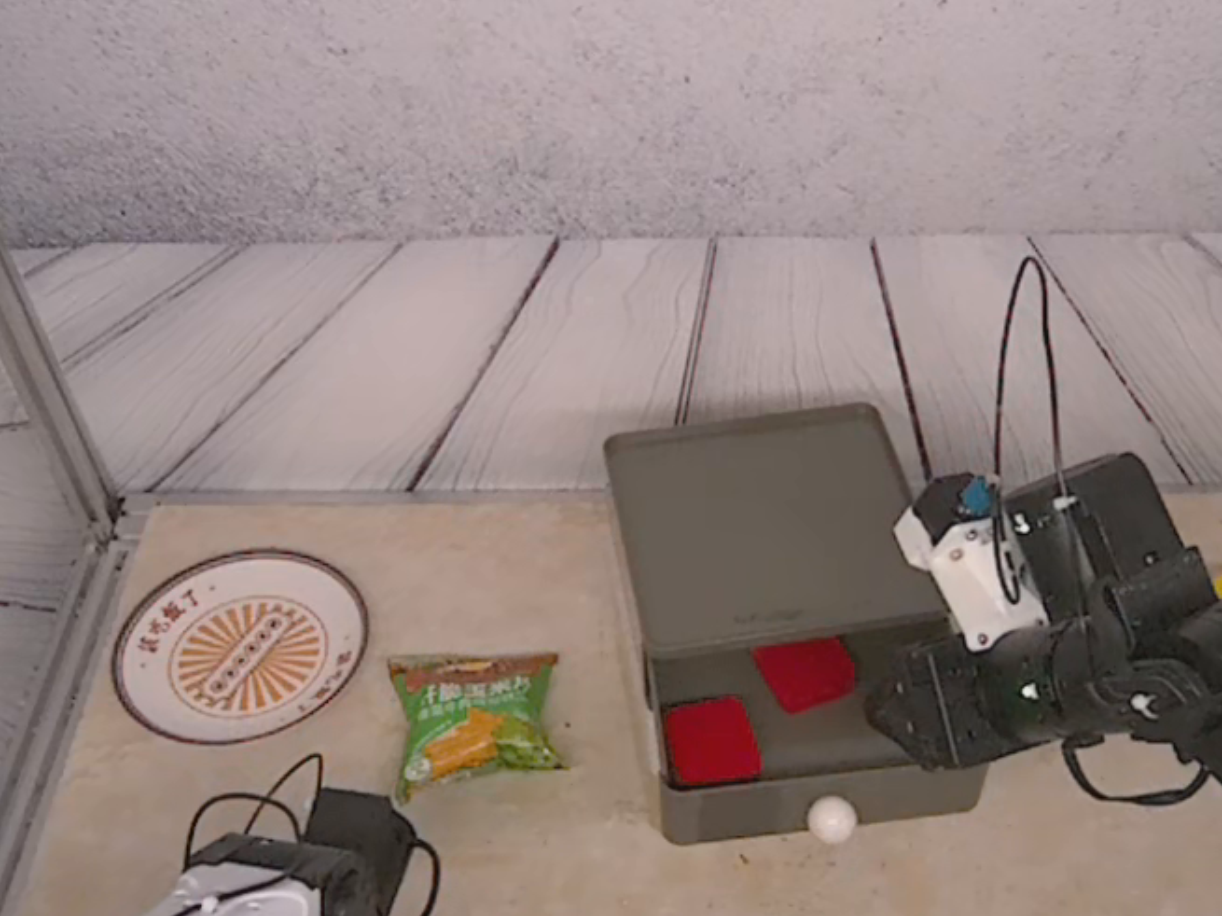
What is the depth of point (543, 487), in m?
1.272
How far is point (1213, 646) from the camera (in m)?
0.559
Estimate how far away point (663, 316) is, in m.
1.139
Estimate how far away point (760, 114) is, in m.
1.011
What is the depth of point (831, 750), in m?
0.889
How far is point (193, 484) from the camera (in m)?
1.272
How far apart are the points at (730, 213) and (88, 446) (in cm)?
59.4
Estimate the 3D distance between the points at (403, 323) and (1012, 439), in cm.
52.9
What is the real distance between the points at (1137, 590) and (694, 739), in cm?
34.1
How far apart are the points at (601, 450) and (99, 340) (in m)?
0.463
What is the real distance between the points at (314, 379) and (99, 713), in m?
0.321
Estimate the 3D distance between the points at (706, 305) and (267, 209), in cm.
34.3
